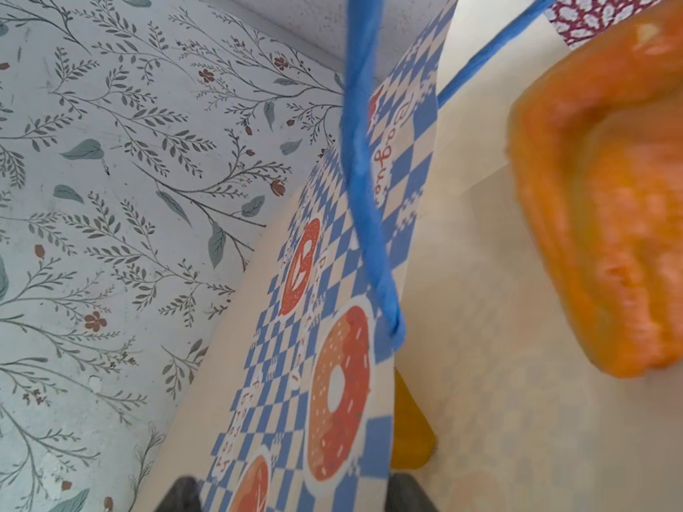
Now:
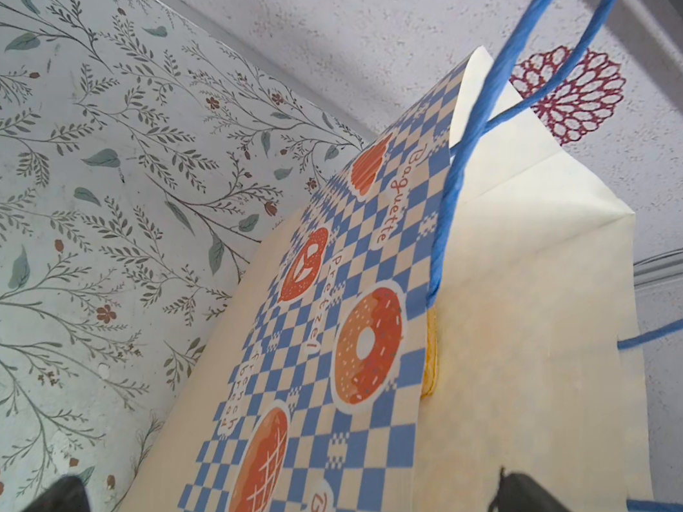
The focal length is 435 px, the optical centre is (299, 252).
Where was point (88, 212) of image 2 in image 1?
[70, 211]
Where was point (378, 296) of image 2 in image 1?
[351, 319]
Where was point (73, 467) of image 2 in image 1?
[65, 491]
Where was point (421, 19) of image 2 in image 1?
out of view
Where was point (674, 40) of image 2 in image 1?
out of view
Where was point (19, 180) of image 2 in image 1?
out of view
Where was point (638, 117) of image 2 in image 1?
out of view
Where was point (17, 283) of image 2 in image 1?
out of view
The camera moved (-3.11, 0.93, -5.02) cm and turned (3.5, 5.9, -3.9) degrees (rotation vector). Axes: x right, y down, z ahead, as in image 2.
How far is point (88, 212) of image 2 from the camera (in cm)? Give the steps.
Same point in image 1: (70, 211)
Lens distortion: small
With the camera's turn undone = (70, 211) rotated by (-3.5, -5.9, 3.9) degrees = (13, 218)
Shift in x = 13 − 88 = -75 px
Pixels from centre = 13 − 299 = -286 px
Depth = (focal length × move right − pixels from centre × move ahead) ÷ shift = (435 × (-3.11) − (-286) × (-5.02)) ÷ (-75) = (-1352.85 − 1435.72) ÷ (-75) = -2788.57 ÷ (-75) = 37.2 cm
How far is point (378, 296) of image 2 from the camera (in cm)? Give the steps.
Same point in image 1: (351, 319)
Lens distortion: small
With the camera's turn undone = (351, 319) rotated by (-3.5, -5.9, 3.9) degrees = (301, 348)
Shift in x = 301 − 378 = -77 px
Pixels from centre = 301 − 299 = 2 px
Depth = (focal length × move right − pixels from centre × move ahead) ÷ shift = (435 × (-3.11) − 2 × (-5.02)) ÷ (-77) = (-1352.85 − (-10.04)) ÷ (-77) = -1342.81 ÷ (-77) = 17.4 cm
